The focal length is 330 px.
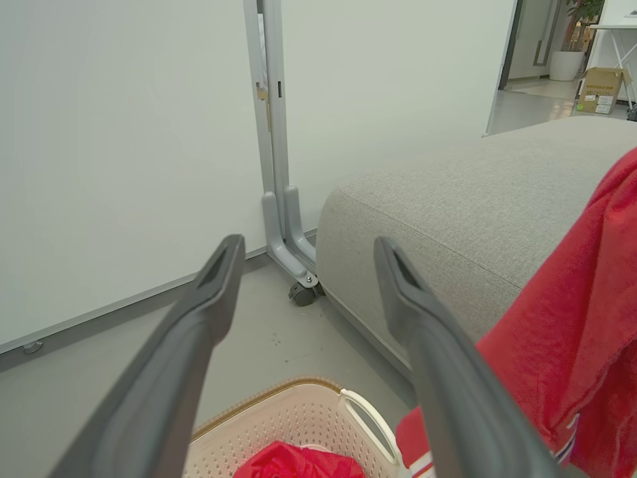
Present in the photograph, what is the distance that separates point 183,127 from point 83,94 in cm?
17.8

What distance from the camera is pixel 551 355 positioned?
7.05 inches

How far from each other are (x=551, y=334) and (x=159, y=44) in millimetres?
694

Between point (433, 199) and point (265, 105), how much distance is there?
44.5 cm

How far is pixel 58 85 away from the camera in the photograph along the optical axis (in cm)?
49.5

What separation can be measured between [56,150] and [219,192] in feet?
1.047

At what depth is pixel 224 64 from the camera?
64.3 centimetres

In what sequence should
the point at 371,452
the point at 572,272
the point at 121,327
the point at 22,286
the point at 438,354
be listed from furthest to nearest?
the point at 121,327
the point at 22,286
the point at 371,452
the point at 572,272
the point at 438,354

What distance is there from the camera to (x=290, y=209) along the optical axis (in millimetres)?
874

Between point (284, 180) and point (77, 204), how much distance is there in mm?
460

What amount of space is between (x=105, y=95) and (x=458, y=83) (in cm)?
105.4

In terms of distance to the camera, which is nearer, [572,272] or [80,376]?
[572,272]

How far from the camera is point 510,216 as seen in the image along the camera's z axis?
0.456 m

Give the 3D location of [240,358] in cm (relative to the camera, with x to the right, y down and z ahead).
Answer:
(-16.2, 24.9, 67.7)

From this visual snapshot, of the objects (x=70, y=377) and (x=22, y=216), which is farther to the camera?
(x=70, y=377)

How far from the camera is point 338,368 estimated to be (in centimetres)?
65.7

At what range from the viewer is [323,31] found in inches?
28.96

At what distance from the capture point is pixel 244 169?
0.763m

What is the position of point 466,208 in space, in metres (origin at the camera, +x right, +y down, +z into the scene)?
(0.217, -0.045, 0.484)

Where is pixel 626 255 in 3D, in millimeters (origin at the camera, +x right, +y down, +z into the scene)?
(132, 7, 141)

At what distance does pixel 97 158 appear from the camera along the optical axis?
0.572m

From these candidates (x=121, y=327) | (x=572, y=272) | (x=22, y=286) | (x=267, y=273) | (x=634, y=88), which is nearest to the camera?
(x=572, y=272)
